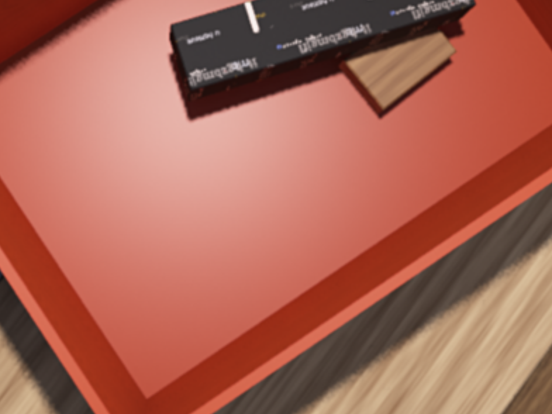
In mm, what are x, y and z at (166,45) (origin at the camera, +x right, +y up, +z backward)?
(-76, 113, -769)

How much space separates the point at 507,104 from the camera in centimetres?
78.8

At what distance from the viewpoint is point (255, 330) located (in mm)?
731

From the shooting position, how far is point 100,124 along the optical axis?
0.762 m

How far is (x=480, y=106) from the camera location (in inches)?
30.95

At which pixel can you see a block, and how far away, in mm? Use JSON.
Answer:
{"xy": [396, 65], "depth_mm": 756}

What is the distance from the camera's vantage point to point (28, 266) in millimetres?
598

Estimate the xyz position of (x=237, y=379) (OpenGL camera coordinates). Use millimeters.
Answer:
(-19, -86, -557)

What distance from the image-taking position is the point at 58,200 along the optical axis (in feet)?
2.482

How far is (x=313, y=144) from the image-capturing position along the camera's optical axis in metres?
0.774

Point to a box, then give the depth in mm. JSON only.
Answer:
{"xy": [320, 20], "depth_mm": 710}

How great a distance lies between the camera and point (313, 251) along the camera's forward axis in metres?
0.770
